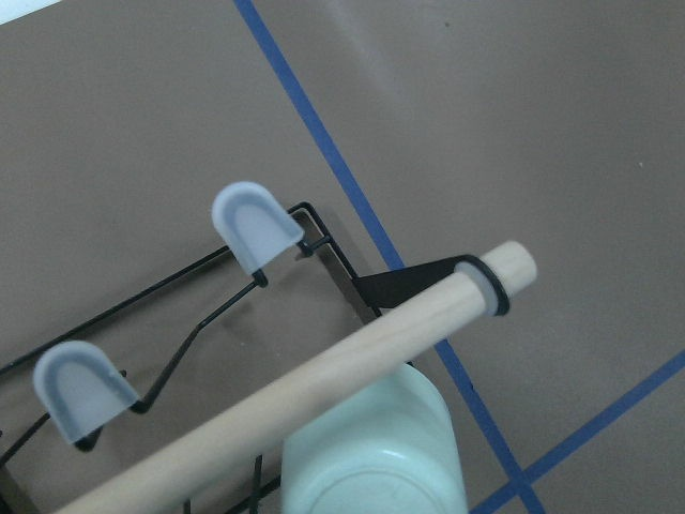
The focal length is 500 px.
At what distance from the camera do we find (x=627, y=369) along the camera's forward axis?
1.115ft

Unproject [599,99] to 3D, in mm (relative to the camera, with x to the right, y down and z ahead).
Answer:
(186, -116, 359)

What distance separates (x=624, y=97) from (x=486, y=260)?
0.305m

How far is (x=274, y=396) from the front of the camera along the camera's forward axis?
123mm

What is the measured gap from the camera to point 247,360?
0.971 ft

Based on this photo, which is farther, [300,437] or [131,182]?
[131,182]

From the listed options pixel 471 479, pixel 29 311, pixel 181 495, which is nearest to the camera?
pixel 181 495

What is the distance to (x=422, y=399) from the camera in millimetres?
187

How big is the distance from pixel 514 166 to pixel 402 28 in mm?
121

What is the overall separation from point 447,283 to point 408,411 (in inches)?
2.24

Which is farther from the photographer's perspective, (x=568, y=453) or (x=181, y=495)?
(x=568, y=453)

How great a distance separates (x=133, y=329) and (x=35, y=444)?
0.079m

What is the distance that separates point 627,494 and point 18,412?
380 millimetres

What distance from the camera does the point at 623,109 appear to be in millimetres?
361

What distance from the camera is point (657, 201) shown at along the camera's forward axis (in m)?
0.358

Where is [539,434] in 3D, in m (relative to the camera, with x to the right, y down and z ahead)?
(0.129, 0.114, 0.324)

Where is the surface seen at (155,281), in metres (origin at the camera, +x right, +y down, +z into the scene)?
(-0.110, 0.013, 0.292)

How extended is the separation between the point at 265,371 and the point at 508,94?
248 mm

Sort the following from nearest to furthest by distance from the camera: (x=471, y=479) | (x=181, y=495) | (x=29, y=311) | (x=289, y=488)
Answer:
(x=181, y=495) → (x=289, y=488) → (x=29, y=311) → (x=471, y=479)

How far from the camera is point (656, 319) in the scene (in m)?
0.348

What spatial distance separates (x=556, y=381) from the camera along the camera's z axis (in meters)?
0.330

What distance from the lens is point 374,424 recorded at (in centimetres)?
15.8
